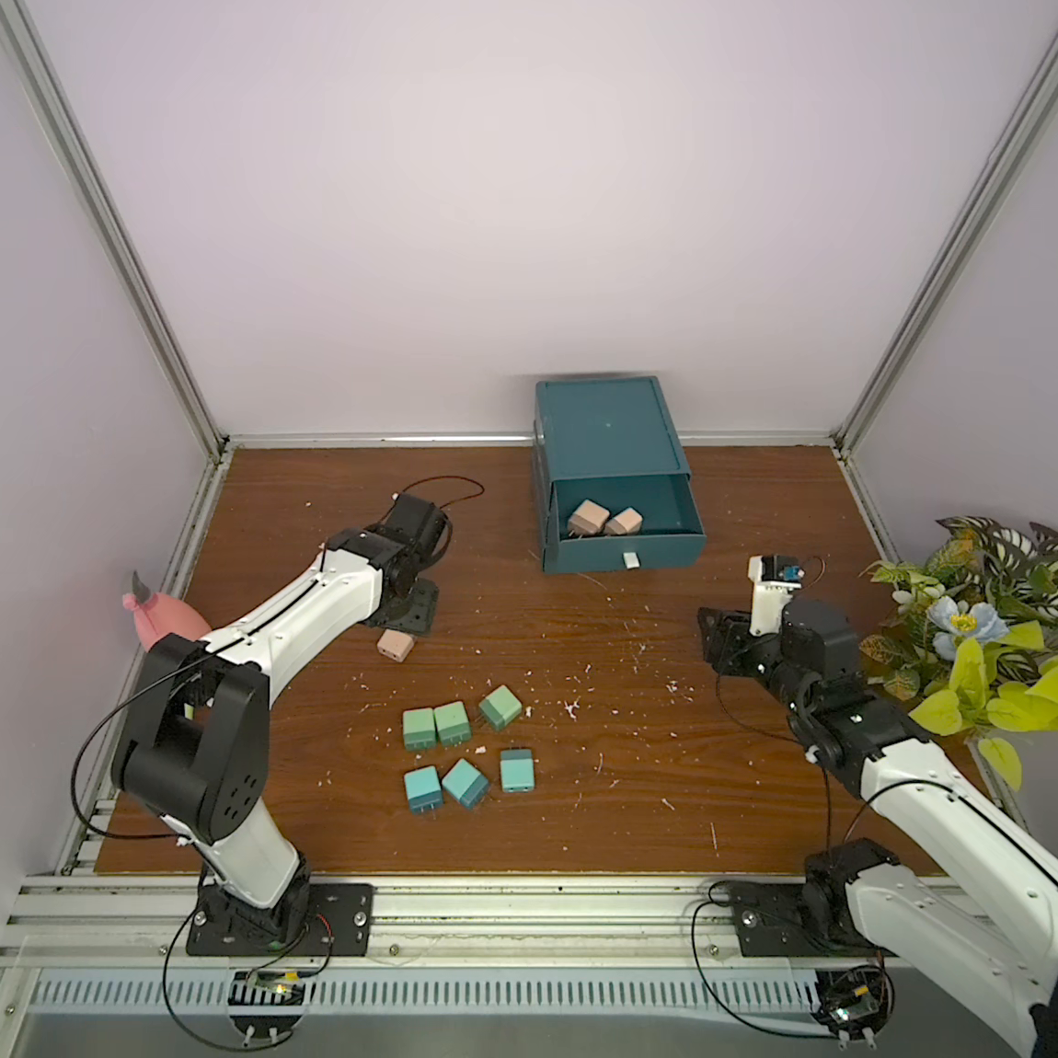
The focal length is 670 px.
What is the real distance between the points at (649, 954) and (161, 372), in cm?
108.6
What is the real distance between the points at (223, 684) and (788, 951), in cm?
68.0
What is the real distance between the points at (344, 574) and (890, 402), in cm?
101.7
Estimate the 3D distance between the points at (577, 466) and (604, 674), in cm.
30.1
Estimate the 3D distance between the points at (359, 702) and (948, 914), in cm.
67.4
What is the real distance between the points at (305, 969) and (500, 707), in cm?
35.6
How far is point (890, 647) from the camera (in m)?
0.77
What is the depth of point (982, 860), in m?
0.47
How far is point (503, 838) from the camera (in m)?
0.81
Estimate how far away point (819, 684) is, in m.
0.62
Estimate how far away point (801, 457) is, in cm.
123.3
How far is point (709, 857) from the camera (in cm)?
79.5
